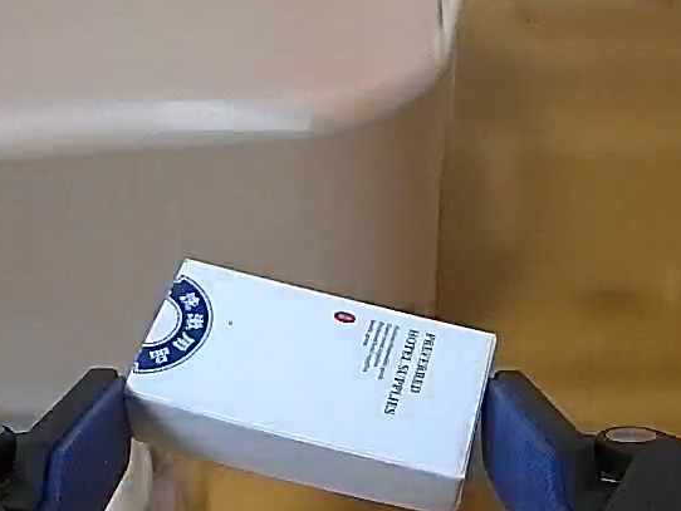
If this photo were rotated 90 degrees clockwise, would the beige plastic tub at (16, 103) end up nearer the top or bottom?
top
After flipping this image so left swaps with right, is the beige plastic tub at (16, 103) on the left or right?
right
